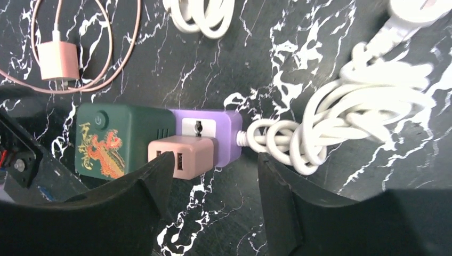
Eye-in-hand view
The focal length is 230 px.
TCP lateral offset to the green adapter (meters; count right as positive)	-0.068
TCP to the plug at 193,149 along tool axis (meters)	0.012
the plug at 193,149 side relative to gripper (left/right)	left
forward reach from the gripper tips to the green adapter (meters)	0.024
